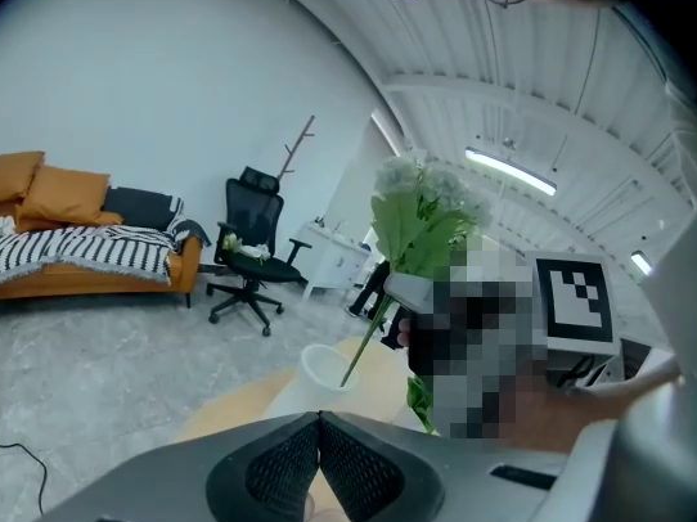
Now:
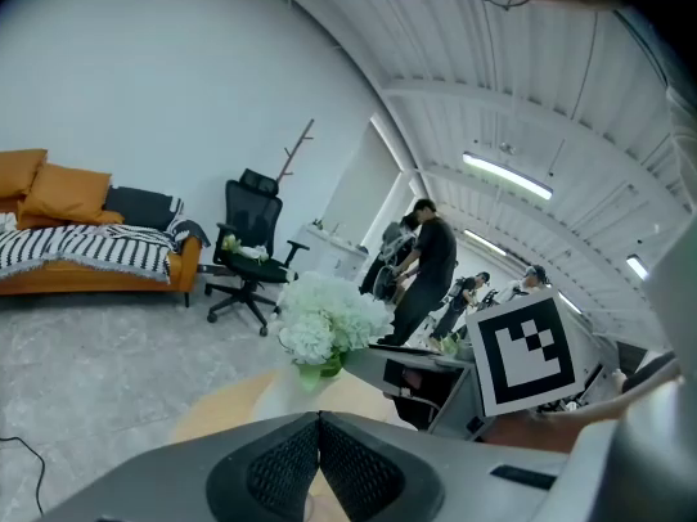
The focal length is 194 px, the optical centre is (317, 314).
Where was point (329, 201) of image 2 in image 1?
[331, 198]
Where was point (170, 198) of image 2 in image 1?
[169, 198]
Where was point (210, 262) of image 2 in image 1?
[211, 262]
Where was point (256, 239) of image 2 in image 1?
[257, 238]
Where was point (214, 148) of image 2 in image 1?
[213, 146]
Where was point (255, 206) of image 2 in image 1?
[256, 204]
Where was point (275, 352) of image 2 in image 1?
[279, 353]
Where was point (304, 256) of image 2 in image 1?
[306, 254]
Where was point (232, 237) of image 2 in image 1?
[232, 236]
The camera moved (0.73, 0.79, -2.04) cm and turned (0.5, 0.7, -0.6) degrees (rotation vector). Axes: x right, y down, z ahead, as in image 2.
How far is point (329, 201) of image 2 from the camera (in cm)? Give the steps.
Match in image 1: (331, 198)
Lens distortion: too large to triangulate
Depth by eye ≈ 230.6 cm
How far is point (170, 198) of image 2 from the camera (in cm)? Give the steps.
Match in image 1: (169, 198)
Lens distortion: too large to triangulate
Depth by eye ≈ 115.4 cm
